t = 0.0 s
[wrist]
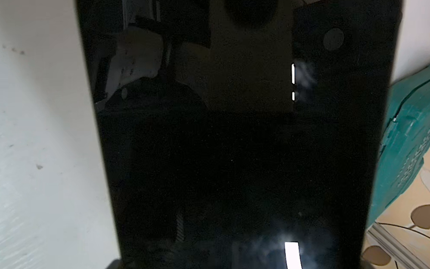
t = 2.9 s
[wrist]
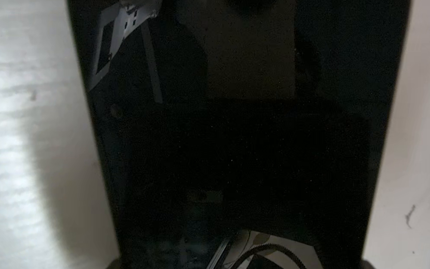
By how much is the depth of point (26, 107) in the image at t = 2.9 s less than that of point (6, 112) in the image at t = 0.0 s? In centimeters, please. 5.2 centimeters
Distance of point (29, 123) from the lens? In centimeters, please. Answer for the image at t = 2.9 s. About 7.5 centimeters
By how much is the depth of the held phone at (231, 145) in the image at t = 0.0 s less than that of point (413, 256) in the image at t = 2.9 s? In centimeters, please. 7.9 centimeters
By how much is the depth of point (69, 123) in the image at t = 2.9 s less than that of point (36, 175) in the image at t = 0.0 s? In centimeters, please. 7.0 centimeters
